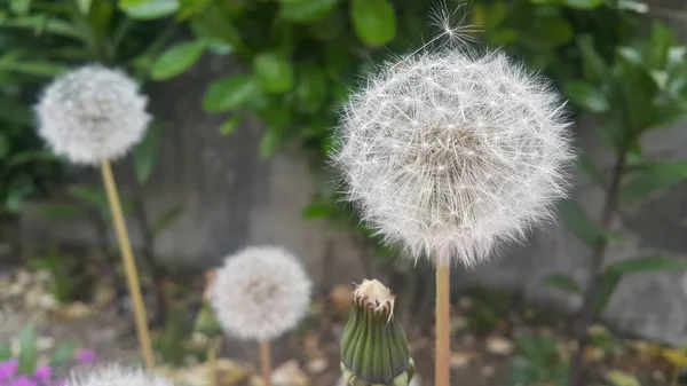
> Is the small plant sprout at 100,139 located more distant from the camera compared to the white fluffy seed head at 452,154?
Yes
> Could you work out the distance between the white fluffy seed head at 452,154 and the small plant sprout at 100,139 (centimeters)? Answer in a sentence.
Going straight from the white fluffy seed head at 452,154 to the small plant sprout at 100,139 covers 15.5 centimeters.
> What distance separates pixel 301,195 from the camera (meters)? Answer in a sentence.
From where the picture was taken, pixel 301,195 is about 0.503 meters away.
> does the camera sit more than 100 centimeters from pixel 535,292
No
